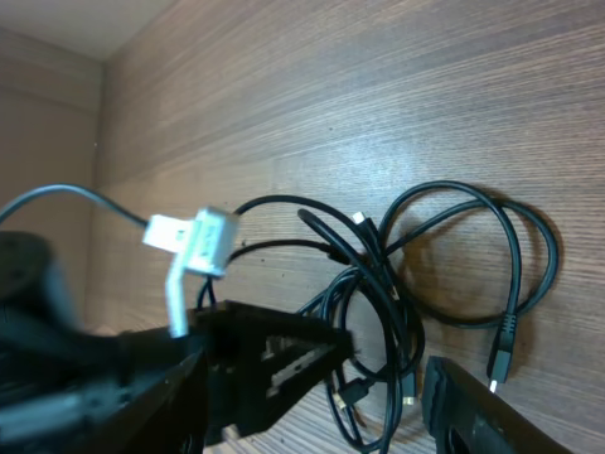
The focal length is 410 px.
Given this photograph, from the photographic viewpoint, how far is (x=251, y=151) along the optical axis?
0.480 m

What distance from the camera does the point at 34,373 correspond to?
198mm

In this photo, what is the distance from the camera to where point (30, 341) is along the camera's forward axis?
18.9 centimetres

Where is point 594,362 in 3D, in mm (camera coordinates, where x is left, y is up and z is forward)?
(-166, -77, 222)

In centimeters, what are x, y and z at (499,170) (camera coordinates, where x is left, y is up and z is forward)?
(-13.3, 3.8, 26.8)

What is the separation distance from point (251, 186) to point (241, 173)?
1.09 inches

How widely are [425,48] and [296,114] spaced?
0.496 ft

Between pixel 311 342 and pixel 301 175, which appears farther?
pixel 301 175

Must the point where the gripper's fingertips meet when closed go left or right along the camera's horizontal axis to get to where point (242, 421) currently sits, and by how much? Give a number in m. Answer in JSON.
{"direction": "left", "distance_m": 0.037}

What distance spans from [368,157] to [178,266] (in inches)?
7.45

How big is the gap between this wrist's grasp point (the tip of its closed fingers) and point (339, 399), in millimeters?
264

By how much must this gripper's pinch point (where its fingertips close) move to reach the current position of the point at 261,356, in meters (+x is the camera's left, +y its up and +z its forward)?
(0.027, -0.038, 0.136)

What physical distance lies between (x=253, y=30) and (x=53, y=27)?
1.673 feet

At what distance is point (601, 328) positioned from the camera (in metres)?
0.221

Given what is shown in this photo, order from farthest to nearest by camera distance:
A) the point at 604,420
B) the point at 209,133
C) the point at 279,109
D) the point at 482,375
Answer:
1. the point at 209,133
2. the point at 279,109
3. the point at 482,375
4. the point at 604,420

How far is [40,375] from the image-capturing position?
0.654 ft

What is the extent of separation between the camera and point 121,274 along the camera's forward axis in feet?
2.457

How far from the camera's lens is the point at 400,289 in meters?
0.306

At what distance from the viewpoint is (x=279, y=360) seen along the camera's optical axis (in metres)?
0.241

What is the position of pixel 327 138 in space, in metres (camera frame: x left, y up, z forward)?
(-0.024, 0.085, 0.390)

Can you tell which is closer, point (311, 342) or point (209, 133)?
point (311, 342)

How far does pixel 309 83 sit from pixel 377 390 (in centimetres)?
29.5

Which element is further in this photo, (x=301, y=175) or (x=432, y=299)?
(x=301, y=175)

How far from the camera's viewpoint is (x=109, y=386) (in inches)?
8.60

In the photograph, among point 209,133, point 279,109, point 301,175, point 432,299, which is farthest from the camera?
point 209,133

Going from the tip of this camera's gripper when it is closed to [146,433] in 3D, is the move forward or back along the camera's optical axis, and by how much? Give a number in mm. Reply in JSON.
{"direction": "back", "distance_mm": 31}

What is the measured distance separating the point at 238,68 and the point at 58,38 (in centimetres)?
52.7
